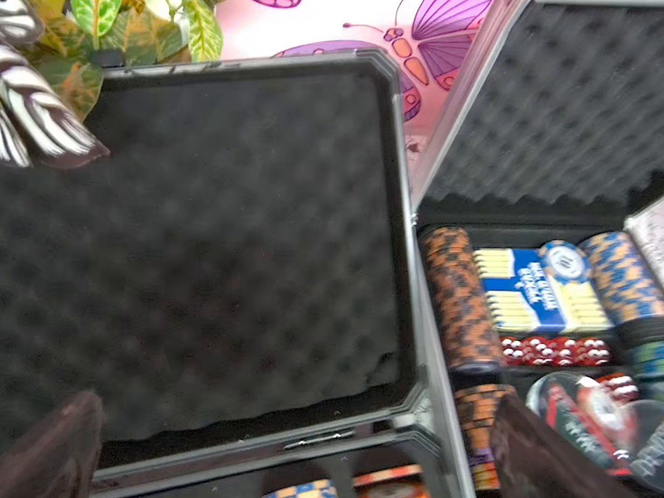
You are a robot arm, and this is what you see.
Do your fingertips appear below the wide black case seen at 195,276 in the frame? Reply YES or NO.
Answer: YES
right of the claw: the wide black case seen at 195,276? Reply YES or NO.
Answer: NO
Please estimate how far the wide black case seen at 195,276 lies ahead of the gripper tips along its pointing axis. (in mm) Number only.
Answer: 127
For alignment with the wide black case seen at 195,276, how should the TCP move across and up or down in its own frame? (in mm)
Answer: left 60 / down 60
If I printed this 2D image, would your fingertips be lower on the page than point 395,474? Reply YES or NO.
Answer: NO
